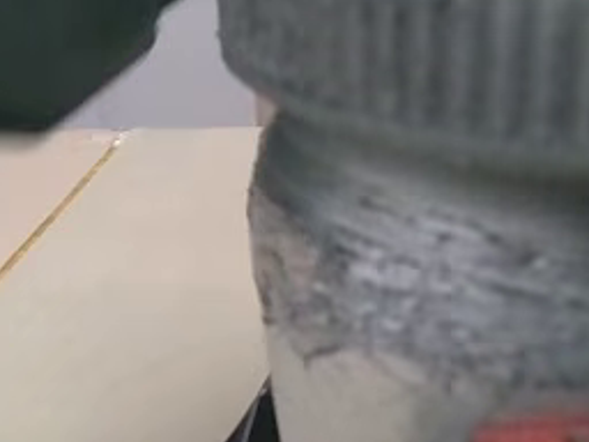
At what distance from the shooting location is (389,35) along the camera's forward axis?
5.6 cm

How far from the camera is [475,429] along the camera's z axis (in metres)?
0.058

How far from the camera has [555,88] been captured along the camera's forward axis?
0.169 feet

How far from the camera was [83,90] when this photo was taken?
0.283ft
